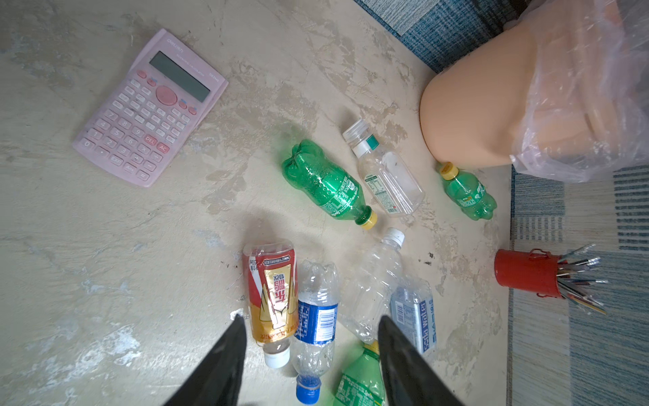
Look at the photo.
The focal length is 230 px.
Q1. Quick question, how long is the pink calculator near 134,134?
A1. I'd guess 153 mm.

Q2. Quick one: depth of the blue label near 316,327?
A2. 271 mm.

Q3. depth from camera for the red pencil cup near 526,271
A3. About 540 mm from the camera.

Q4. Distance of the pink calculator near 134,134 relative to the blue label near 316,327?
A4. It comes to 283 mm.

